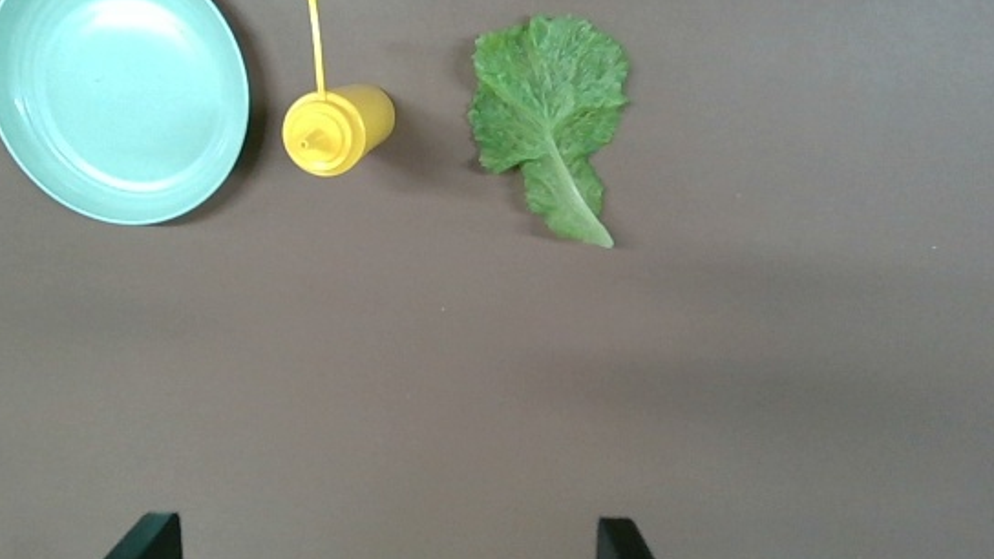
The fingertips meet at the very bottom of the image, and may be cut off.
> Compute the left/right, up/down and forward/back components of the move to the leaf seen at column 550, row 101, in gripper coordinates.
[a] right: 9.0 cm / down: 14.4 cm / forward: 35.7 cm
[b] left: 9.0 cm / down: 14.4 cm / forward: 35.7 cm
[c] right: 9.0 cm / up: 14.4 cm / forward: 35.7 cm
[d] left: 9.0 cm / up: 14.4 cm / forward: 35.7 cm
c
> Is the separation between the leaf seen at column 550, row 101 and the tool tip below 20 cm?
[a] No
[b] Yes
a
